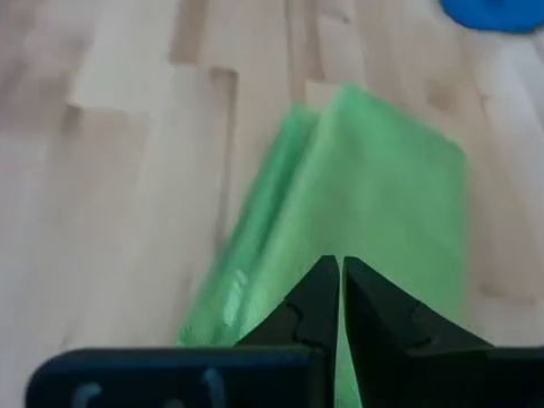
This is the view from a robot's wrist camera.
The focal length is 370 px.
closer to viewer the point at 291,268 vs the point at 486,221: point at 291,268
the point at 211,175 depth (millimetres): 193
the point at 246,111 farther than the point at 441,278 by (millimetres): 41
